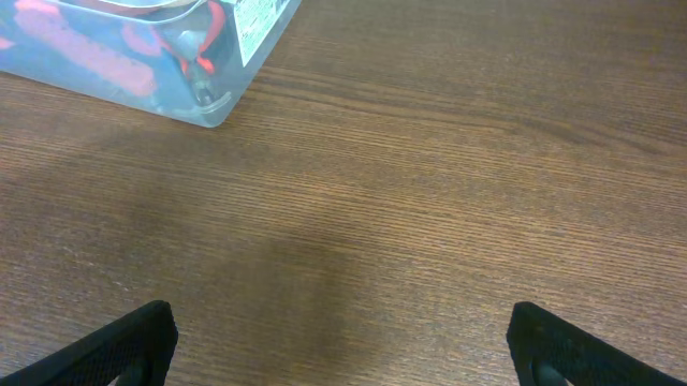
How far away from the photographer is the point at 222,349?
0.168 m

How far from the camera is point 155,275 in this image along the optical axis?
18.5 centimetres

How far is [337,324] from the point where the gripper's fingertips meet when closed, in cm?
8.7

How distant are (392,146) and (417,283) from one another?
0.091 m

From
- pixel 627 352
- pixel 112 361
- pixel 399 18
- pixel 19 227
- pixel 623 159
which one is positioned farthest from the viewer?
pixel 399 18

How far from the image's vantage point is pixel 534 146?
235 millimetres

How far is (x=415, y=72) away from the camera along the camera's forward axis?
268 millimetres

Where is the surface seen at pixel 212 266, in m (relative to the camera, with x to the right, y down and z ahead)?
(-0.069, 0.041, 0.188)

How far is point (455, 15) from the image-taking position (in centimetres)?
30.6

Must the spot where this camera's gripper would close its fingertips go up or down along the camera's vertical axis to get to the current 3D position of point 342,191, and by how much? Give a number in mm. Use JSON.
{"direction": "up", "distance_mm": 35}

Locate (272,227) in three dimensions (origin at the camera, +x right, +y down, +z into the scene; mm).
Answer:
(-39, 21, 200)

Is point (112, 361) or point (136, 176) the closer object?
point (112, 361)

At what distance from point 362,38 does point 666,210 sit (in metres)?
0.241

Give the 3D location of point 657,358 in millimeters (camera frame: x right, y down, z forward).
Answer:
(157, 83, 171)

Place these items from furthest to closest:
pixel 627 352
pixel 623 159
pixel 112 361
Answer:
pixel 623 159 > pixel 627 352 > pixel 112 361

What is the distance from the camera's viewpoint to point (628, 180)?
0.223 metres

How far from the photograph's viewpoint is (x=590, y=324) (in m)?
0.179

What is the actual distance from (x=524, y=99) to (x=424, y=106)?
77 mm

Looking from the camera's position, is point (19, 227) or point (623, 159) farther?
point (623, 159)

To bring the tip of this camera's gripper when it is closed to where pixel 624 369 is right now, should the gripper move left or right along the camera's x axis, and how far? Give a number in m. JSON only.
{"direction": "right", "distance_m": 0.049}

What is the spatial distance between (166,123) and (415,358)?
0.211m

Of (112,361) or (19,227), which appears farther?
(19,227)

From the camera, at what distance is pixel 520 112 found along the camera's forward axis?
251mm

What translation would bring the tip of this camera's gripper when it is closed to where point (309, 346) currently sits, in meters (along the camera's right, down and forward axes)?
(-0.015, 0.041, 0.075)

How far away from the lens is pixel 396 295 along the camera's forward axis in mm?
183

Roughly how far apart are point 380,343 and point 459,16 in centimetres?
27.9
